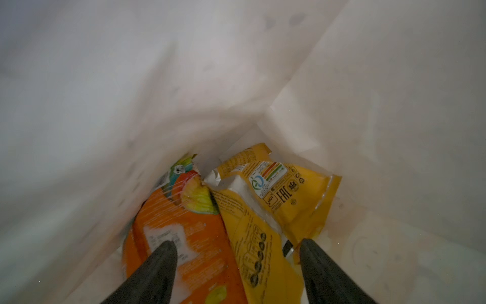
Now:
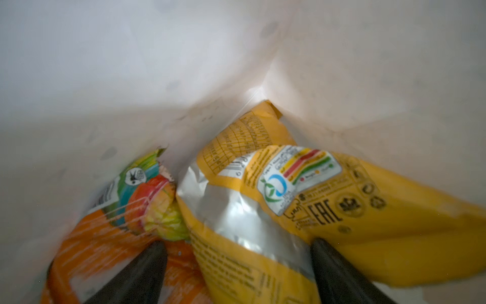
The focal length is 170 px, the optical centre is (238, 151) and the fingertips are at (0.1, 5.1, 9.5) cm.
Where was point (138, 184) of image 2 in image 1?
[180, 173]
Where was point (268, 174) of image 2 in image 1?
[254, 175]
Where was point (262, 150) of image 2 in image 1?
[251, 163]
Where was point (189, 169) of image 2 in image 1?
[212, 171]
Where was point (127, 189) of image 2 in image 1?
[174, 176]
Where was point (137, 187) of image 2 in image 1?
[180, 175]
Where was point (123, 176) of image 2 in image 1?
[172, 169]
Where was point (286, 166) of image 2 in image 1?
[263, 171]
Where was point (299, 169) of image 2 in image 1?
[269, 172]
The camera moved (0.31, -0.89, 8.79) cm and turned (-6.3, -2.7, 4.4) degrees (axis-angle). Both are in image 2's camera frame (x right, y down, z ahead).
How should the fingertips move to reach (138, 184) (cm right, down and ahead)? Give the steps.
Match in image 1: (180, 173)
Lens distortion: small
With the camera's turn undone = (180, 173) rotated by (6.3, 2.7, -4.4) degrees = (190, 158)
Shift in x = 190 − 138 = 52 px
Pixels from centre = 190 − 238 = -48 px
Depth = (focal length × move right − pixels from centre × move ahead) ÷ shift = (170 × 0.31 − (-48) × 8.79) ÷ 52 = (52.7 − (-421.92)) ÷ 52 = 474.62 ÷ 52 = 9.1 cm
Right of the camera = (x − centre x) × depth ÷ focal length = (138 − 238) × 9.1 ÷ 170 = -5.4 cm
Down from the camera = (y − centre y) × depth ÷ focal length = (184 − 151) × 9.1 ÷ 170 = 1.8 cm
Offset = (right, down, depth) − fingertips = (-5.4, 1.8, 9.1) − (0.1, 5.1, 9.5) = (-5.5, -3.3, -0.4) cm
Would the fingertips close on that exact spot? no
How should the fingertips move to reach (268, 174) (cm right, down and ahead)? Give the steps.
Match in image 1: (254, 175)
Lens distortion: small, but non-square pixels can throw off triangulation
Depth ≈ 9.0 cm
Right of the camera = (x − centre x) × depth ÷ focal length = (268 − 238) × 9.0 ÷ 170 = 1.6 cm
Down from the camera = (y − centre y) × depth ÷ focal length = (174 − 151) × 9.0 ÷ 170 = 1.2 cm
Offset = (right, down, depth) − fingertips = (1.6, 1.2, 9.0) − (0.1, 5.1, 9.5) = (1.5, -3.9, -0.5) cm
Would the fingertips close on that exact spot? no
